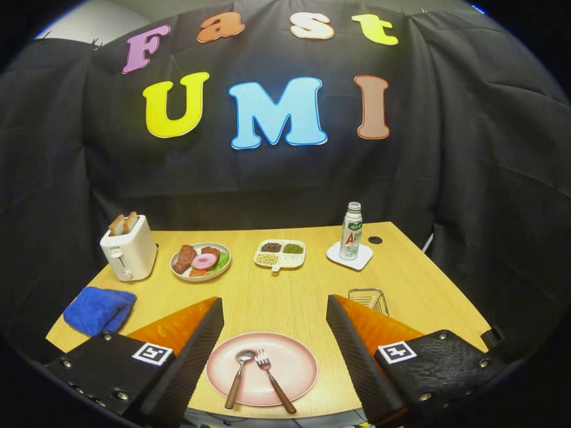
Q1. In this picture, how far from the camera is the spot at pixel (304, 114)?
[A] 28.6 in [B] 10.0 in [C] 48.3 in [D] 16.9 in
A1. [A] 28.6 in

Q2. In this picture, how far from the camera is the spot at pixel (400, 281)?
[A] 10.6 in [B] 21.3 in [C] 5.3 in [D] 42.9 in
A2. [B] 21.3 in

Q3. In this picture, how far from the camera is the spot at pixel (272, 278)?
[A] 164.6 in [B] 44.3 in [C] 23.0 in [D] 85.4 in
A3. [C] 23.0 in

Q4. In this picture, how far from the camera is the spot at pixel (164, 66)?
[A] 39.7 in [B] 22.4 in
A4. [B] 22.4 in

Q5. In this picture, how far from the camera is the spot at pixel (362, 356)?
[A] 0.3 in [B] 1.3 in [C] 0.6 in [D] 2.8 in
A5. [D] 2.8 in

